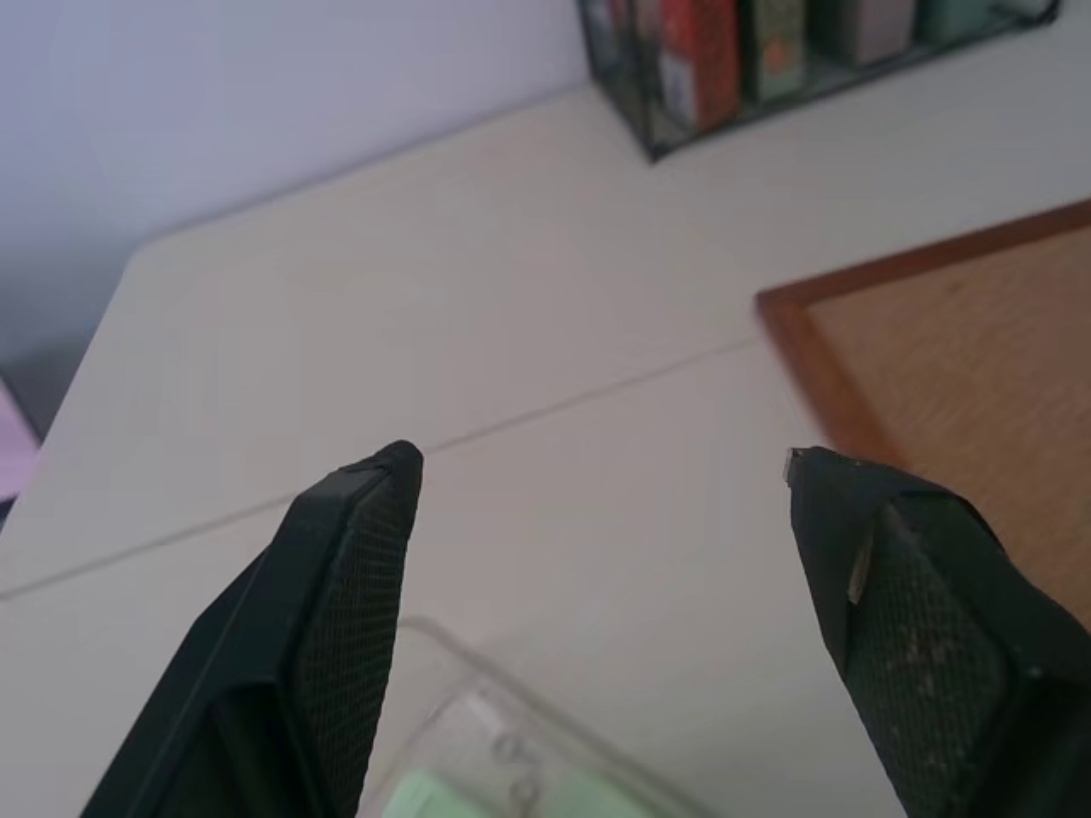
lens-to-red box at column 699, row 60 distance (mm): 454
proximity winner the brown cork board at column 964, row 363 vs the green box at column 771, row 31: brown cork board
